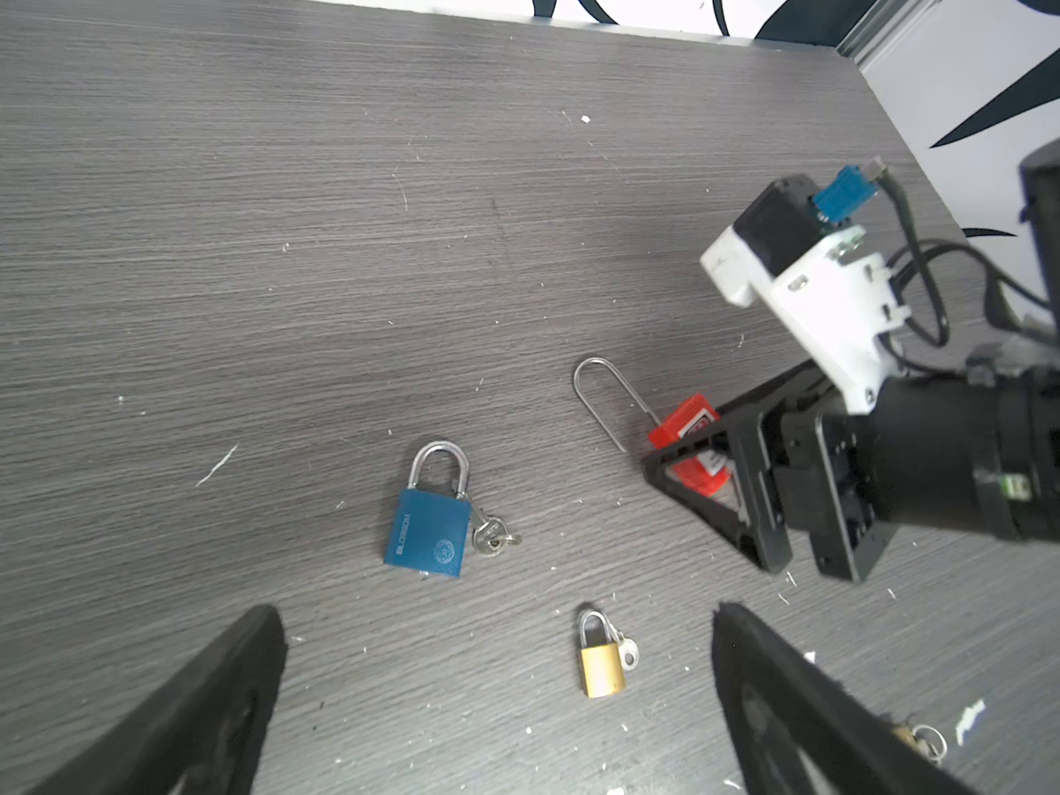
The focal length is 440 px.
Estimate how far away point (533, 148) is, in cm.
35.2
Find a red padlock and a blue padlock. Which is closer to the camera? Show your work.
Red padlock: pixel (703, 473), depth ≈ 24.8 cm
Blue padlock: pixel (430, 525), depth ≈ 22.0 cm
Depths: 22.0 < 24.8
Closer to the camera: blue padlock
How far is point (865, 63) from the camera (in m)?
0.564
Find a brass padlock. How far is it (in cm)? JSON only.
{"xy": [602, 658], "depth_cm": 22.3}
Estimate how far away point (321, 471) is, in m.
0.231
